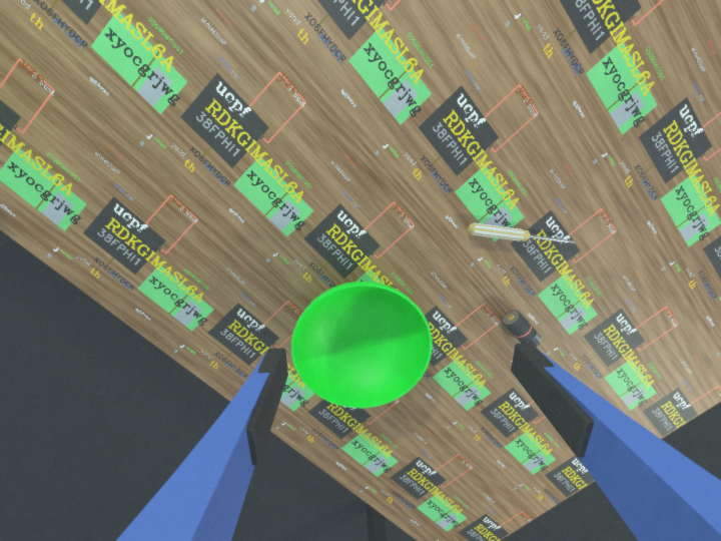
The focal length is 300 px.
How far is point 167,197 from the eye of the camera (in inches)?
13.82

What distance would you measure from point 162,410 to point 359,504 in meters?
1.03

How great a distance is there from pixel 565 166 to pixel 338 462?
0.52 meters

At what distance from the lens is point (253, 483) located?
141.4cm

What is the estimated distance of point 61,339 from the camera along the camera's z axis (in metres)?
1.16

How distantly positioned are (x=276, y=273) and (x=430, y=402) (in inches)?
11.59

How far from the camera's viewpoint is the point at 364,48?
0.32 m

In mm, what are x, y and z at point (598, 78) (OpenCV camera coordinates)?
(263, -212, 333)

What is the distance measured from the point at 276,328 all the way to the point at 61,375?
139.2 cm

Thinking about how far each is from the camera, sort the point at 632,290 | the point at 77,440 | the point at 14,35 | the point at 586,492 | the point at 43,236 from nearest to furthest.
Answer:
the point at 14,35 → the point at 43,236 → the point at 632,290 → the point at 77,440 → the point at 586,492

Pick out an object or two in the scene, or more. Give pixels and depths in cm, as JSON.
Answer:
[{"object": "screwdriver", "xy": [507, 232], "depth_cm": 36.6}, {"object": "battery", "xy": [521, 328], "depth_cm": 39.1}, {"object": "bowl", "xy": [362, 345], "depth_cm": 41.4}]

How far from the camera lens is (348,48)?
1.034 feet

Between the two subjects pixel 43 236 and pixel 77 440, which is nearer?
pixel 43 236

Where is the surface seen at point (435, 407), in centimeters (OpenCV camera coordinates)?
(11.3, 20.6, 45.4)

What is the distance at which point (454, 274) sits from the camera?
0.39 m

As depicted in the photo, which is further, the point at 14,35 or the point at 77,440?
the point at 77,440

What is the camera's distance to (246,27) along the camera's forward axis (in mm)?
306

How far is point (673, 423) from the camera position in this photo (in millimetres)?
483
